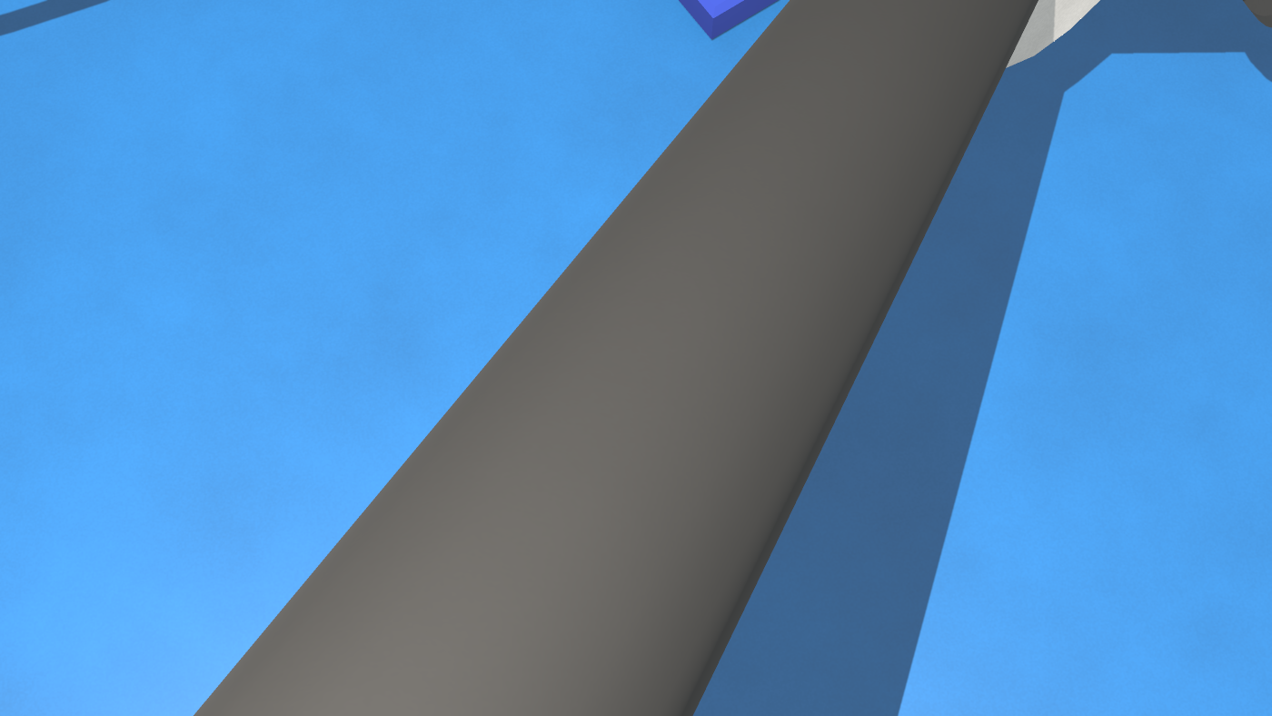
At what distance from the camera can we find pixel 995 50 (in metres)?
0.354

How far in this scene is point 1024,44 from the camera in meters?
0.461

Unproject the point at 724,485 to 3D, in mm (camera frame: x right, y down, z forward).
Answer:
(10, 14, 214)

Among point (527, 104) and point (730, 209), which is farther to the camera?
point (527, 104)

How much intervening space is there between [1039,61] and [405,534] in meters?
0.414

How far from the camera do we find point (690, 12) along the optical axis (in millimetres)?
566

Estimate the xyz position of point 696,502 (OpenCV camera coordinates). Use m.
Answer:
(0.007, 0.016, 0.207)

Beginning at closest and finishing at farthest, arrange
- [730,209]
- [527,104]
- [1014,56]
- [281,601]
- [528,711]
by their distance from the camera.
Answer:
[528,711]
[730,209]
[1014,56]
[281,601]
[527,104]

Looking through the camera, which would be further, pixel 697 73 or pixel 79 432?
pixel 697 73

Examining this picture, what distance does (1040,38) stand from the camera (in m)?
0.467

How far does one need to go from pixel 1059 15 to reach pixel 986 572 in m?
0.145

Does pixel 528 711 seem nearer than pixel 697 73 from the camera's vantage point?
Yes

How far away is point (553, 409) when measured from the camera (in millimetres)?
208

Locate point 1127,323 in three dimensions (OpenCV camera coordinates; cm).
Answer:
(13.7, -0.9, 53.0)

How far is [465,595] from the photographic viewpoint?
0.180 metres

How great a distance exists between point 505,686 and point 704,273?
81 mm

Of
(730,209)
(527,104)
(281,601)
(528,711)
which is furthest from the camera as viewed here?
(527,104)

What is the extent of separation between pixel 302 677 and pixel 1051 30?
343mm

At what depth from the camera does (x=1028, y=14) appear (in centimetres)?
39.4

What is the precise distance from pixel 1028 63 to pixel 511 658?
425mm

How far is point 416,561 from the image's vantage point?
0.184 meters

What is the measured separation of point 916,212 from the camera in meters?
0.294

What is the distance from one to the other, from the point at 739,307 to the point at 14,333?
34.2 centimetres
